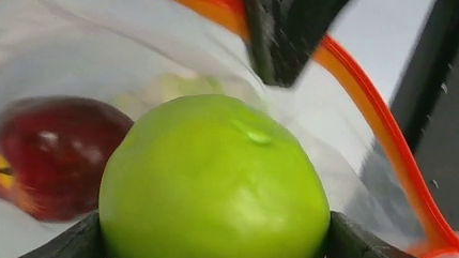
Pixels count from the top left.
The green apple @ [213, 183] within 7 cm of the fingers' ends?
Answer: yep
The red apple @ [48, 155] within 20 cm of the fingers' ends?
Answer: yep
